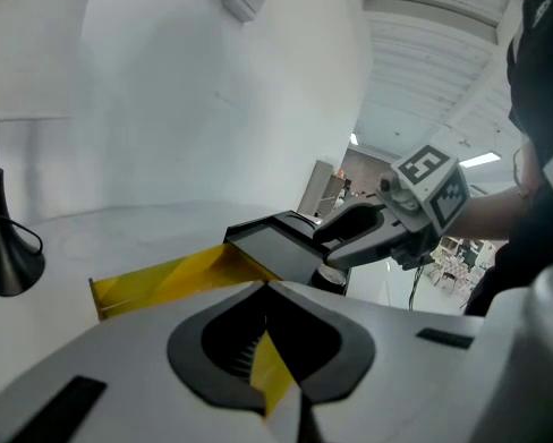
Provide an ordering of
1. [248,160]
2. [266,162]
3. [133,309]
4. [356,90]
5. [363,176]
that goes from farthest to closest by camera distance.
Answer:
[363,176] > [356,90] > [266,162] > [248,160] > [133,309]

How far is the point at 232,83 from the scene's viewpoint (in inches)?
14.65

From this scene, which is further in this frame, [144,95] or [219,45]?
[219,45]

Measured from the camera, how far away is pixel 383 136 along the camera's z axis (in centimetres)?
367.6

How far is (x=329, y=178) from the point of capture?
46.52 inches

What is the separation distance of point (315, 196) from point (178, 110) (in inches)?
42.15

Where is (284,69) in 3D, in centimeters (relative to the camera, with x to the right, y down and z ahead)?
(4.2, -55.8, 49.0)

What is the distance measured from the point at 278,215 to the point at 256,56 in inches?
19.07

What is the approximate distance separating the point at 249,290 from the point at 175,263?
0.161m

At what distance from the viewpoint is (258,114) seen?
0.518 metres

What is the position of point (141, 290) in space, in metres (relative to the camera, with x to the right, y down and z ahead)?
(-0.167, 0.093, 0.175)

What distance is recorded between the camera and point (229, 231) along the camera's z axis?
279mm

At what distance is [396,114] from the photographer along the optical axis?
2.478 metres

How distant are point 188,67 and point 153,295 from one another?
449 millimetres

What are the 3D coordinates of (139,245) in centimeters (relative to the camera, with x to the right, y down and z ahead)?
(-23.9, 4.9, 25.2)

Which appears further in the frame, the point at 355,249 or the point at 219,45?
the point at 219,45

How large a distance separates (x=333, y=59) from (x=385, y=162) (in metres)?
5.311

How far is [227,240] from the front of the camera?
0.283 meters

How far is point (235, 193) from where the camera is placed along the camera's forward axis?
62.6 cm

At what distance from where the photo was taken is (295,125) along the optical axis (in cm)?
73.6

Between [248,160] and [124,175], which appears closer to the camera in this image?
[124,175]

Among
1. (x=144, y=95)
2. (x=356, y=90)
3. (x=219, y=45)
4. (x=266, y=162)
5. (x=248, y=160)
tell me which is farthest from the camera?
(x=356, y=90)

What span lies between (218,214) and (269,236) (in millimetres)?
208
